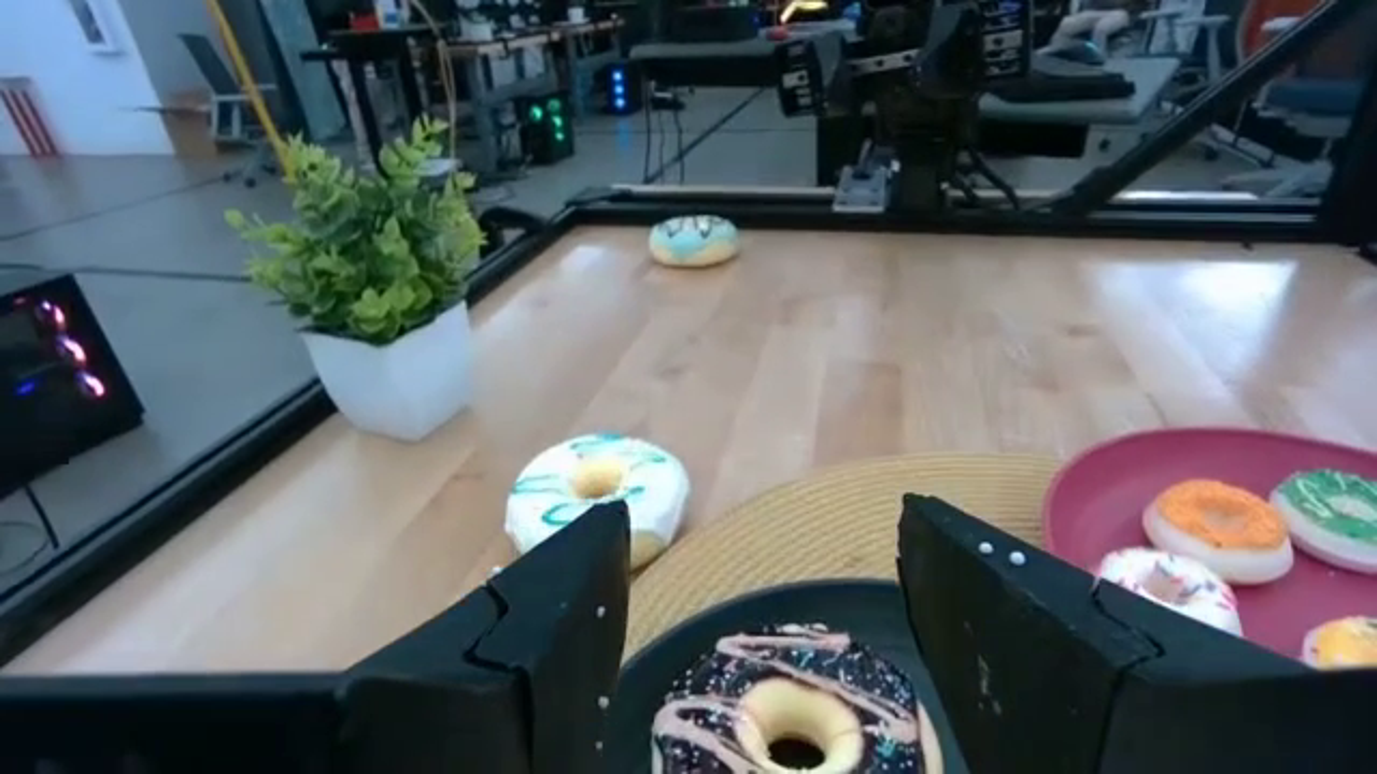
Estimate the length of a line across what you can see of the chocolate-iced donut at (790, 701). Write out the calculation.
Real span ≈ 7.7 cm
Edges: (665, 699), (915, 699)
Span in pixels = 915 - 665 = 250 px
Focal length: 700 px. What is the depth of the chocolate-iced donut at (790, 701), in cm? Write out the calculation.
Depth = focal length · real span / span in pixels = 700 · 7.7 / 250 = 21.6 cm
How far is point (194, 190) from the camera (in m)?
4.350
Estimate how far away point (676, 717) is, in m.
0.213
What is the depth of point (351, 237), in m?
0.352
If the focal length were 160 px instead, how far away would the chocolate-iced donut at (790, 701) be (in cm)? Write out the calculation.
Depth = focal length · real span / span in pixels = 160 · 7.7 / 250 = 4.9 cm
